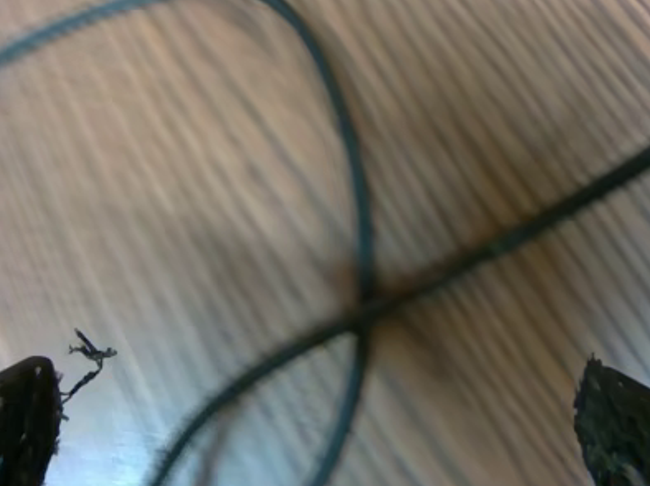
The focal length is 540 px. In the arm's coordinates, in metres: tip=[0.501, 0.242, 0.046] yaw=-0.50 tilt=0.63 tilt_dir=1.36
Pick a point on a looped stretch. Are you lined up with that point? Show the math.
Looped stretch: pixel (380, 305)
Spot straight below the gripper: (359, 354)
Error right in the picture ~ 0.005 m
Error up in the picture ~ 0.013 m
Picture right, in the arm's axes = (cos(yaw), sin(yaw)) = (cos(-0.50), sin(-0.50)) = (0.878, -0.479)
Picture up, in the arm's axes = (-sin(yaw), cos(yaw)) = (0.479, 0.878)
Move = error right * picture right + error up * picture up = 0.005 * (0.878, -0.479) + 0.013 * (0.479, 0.878) = (0.011, 0.009) m
New position = tip + move = (0.501, 0.242) + (0.011, 0.009) = (0.512, 0.251) m
Length of the move = sqrt(0.011**2 + 0.009**2) = 0.014 m
Lined up (within 0.02 m)? 0.014 < 0.02, so yes
